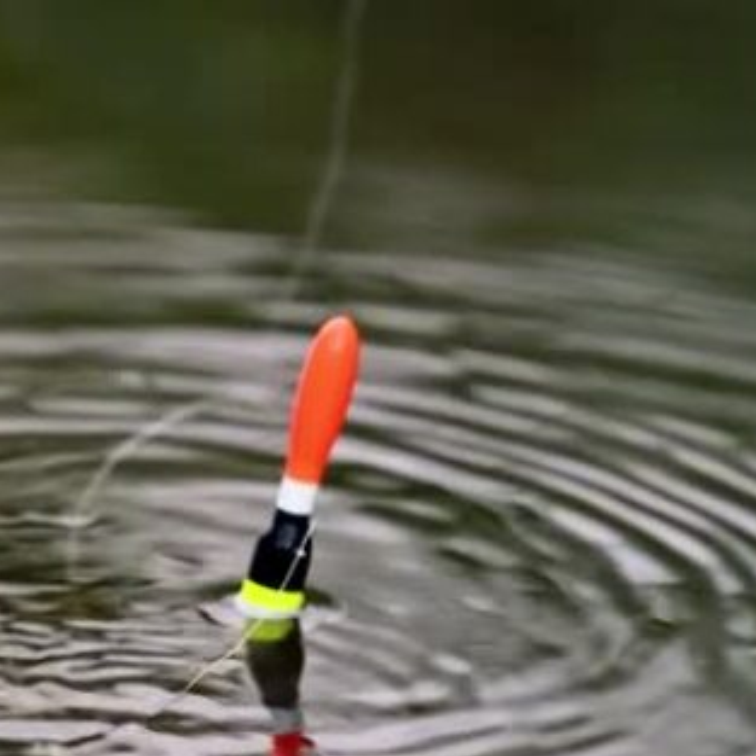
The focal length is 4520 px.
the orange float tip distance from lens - 41 in
